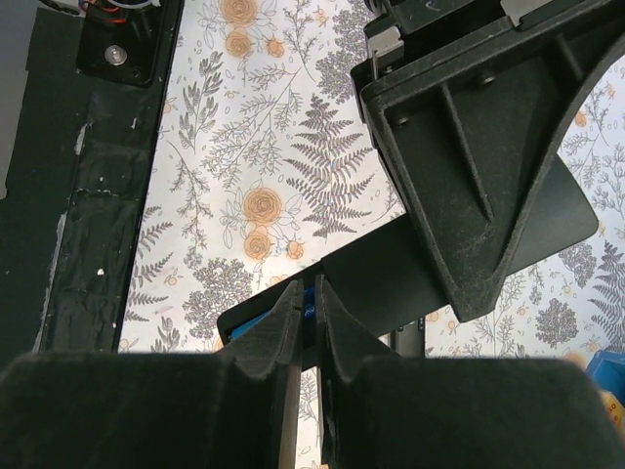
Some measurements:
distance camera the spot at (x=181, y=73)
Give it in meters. Estimated at 0.391 m.
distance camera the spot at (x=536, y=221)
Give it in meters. Estimated at 0.134 m.
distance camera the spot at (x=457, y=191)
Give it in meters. Estimated at 0.130 m.
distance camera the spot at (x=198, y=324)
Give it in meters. Estimated at 0.379 m.
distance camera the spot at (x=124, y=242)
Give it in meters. Estimated at 0.371 m.
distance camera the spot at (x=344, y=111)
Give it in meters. Estimated at 0.427 m.
